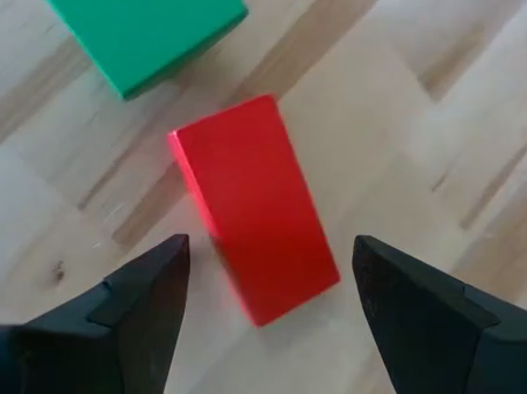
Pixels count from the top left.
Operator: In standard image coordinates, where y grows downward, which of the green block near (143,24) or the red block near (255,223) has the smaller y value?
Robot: the green block
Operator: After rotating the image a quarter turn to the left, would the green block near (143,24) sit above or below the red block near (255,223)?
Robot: below
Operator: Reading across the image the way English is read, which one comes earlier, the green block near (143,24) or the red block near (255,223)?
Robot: the green block
